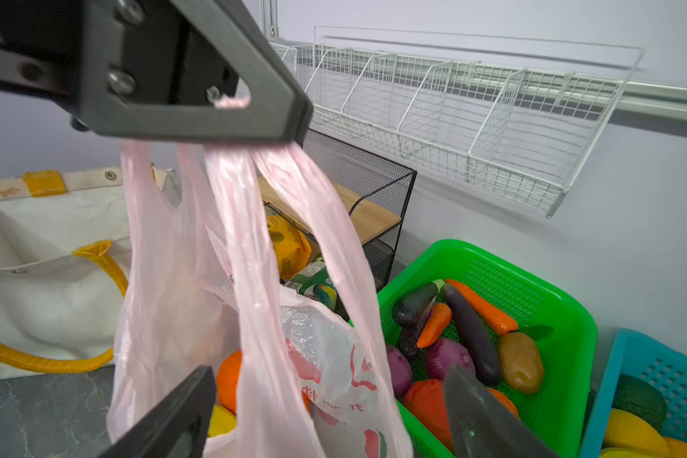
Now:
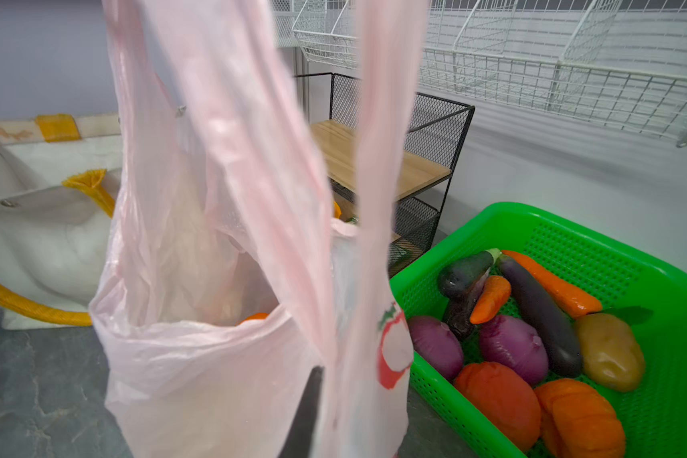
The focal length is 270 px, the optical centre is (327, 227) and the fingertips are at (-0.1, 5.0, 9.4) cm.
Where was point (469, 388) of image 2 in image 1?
[415, 401]
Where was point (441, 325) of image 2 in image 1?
[394, 351]
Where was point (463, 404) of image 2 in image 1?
[408, 416]
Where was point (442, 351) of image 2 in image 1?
[395, 373]
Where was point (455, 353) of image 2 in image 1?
[405, 373]
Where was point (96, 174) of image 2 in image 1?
[104, 244]
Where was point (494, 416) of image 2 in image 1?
[431, 424]
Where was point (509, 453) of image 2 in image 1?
[440, 452]
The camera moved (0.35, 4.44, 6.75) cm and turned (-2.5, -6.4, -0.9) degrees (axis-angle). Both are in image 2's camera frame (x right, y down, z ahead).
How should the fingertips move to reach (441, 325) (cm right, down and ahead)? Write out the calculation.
Same point in image 1: (394, 351)
Lens distortion: small
Corrected for the turn = (394, 351) rotated by (2.5, 6.4, 0.9) degrees = (423, 342)
Parallax in x = 423 - 441 = -18 px
Pixels from centre = 423 - 327 = 96 px
Depth = (focal length * move right - pixels from centre * move ahead) / parallax = (270 * 0.35 - 96 * 6.75) / (-18) = (94.5 - 648) / (-18) = -553.5 / (-18) = 30.8 cm
Right of the camera ≈ 12.9 cm
Down from the camera ≈ 10.5 cm
From the fingertips = (right, down, depth) - fingertips = (12.9, 10.5, 30.8) - (-0.1, 5.0, 9.4) = (13.0, 5.5, 21.4) cm
Between the fingers? no
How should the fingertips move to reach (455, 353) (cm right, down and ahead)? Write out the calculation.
Same point in image 1: (405, 373)
Lens distortion: small
Corrected for the turn = (405, 373) rotated by (2.5, 6.4, 0.9) degrees = (434, 365)
Parallax in x = 434 - 455 = -21 px
Pixels from centre = 434 - 327 = 107 px
Depth = (focal length * move right - pixels from centre * move ahead) / parallax = (270 * 0.35 - 107 * 6.75) / (-21) = (94.5 - 722.25) / (-21) = -627.75 / (-21) = 29.9 cm
Right of the camera ≈ 14.2 cm
Down from the camera ≈ 13.1 cm
From the fingertips = (right, down, depth) - fingertips = (14.2, 13.1, 29.9) - (-0.1, 5.0, 9.4) = (14.3, 8.1, 20.5) cm
Between the fingers? no
